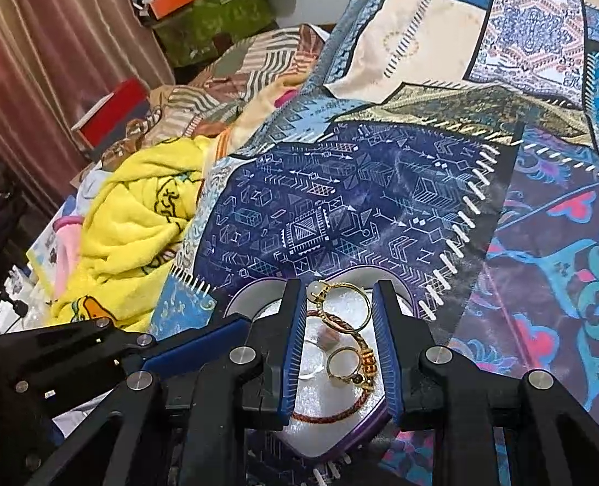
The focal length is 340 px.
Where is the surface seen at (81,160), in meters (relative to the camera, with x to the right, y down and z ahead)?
(-1.123, -0.385, 1.433)

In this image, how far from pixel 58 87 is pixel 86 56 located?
0.690ft

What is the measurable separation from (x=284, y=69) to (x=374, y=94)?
21.49 inches

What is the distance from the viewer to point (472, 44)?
389 millimetres

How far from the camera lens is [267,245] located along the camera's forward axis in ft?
0.716

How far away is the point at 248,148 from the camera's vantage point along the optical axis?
36.9cm

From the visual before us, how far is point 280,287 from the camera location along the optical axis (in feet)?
0.602

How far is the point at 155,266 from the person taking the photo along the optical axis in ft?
1.332

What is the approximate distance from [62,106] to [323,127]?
1667 mm

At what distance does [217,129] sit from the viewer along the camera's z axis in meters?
0.688

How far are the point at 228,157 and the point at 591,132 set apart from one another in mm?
379

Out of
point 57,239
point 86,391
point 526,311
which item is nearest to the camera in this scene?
point 86,391

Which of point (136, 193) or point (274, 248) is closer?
point (274, 248)

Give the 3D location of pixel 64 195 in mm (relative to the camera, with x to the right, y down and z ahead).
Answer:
(-1196, -203, 1398)

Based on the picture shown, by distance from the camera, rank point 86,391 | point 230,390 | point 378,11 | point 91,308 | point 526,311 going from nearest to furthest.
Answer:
1. point 230,390
2. point 86,391
3. point 526,311
4. point 91,308
5. point 378,11

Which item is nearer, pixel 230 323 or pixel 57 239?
pixel 230 323

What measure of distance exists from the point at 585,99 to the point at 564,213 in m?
0.302

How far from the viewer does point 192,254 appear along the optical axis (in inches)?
11.58

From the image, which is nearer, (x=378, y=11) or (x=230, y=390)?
(x=230, y=390)

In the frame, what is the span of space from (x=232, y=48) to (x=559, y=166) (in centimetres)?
111.7

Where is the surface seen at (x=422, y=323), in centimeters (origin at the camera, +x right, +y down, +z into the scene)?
(3.5, 2.4, 9.1)

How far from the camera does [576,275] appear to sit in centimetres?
13.9

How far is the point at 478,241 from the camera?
17.9 cm
